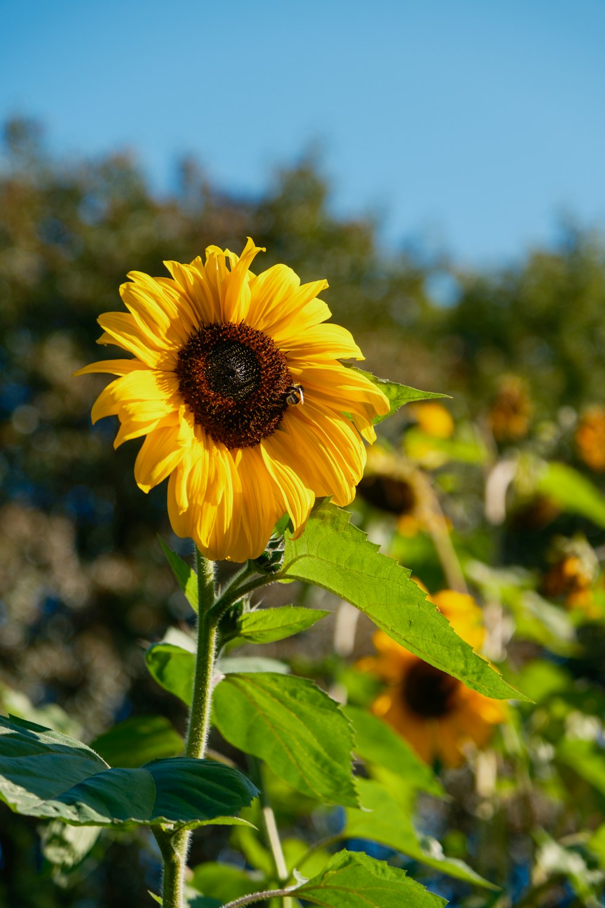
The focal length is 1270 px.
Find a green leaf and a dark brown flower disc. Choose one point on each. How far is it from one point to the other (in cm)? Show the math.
Green leaf: at (385, 597), depth ≈ 53.7 cm
Dark brown flower disc: at (234, 382), depth ≈ 64.2 cm
Difference across the image ≈ 11.9 cm
Depth difference = 64.2 - 53.7 = 10.5 cm
Total distance = √(difference across the image² + depth difference²) = √(11.9² + 10.5²) = 15.9 cm
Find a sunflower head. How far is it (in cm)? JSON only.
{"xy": [237, 397], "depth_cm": 63.0}
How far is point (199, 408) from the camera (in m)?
0.623
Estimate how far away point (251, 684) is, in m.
0.603
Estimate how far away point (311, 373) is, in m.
0.630
